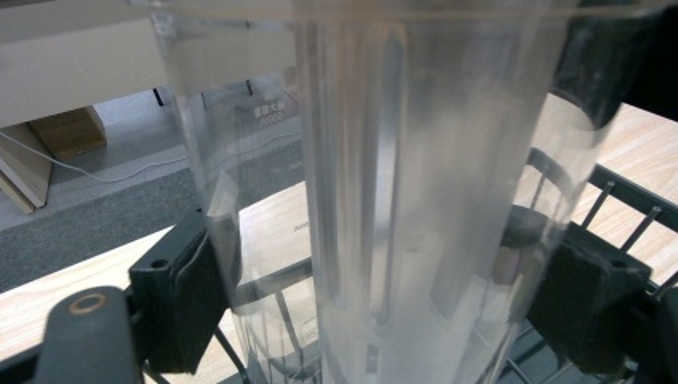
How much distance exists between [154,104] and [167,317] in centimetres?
210.6

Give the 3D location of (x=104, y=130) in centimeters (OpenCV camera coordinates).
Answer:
(-114.5, -30.2, 168.3)

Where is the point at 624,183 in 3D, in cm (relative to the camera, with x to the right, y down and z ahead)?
(12.8, -0.4, 15.4)

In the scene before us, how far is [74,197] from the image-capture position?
1.325 metres

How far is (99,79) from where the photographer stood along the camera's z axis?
1177 mm

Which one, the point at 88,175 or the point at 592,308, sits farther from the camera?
the point at 88,175

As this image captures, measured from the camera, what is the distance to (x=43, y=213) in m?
1.267

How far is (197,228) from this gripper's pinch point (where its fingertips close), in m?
0.054

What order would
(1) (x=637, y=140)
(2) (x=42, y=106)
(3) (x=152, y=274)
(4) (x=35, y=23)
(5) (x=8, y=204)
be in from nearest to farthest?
(3) (x=152, y=274) → (1) (x=637, y=140) → (4) (x=35, y=23) → (2) (x=42, y=106) → (5) (x=8, y=204)

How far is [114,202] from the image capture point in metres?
1.295

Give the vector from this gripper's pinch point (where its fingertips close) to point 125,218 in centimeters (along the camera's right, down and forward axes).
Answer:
(-77.2, 8.6, 111.7)

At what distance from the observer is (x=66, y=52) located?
1088mm

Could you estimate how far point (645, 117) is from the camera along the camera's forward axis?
37.9 centimetres

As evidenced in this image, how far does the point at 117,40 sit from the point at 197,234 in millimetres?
1359

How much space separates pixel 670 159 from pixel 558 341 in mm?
369

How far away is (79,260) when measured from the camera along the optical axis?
3.615 ft

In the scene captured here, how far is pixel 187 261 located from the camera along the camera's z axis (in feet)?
0.232

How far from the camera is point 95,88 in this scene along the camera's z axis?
1.189 m

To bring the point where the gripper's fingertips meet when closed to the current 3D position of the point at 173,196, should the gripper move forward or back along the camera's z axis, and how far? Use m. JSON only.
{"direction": "forward", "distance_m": 1.192}

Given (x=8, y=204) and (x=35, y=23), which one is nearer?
(x=35, y=23)

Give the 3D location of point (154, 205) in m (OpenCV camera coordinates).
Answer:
(-0.680, 0.049, 1.271)

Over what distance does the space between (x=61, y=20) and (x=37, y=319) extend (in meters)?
1.177

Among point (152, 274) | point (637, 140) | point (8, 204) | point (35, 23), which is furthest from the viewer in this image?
point (8, 204)

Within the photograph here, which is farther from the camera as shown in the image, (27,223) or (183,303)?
(27,223)

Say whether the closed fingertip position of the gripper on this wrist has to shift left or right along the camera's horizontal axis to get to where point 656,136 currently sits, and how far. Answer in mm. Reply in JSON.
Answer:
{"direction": "right", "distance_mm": 315}

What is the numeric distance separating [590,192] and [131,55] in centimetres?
135.6

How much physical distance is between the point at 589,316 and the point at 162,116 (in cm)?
199.2
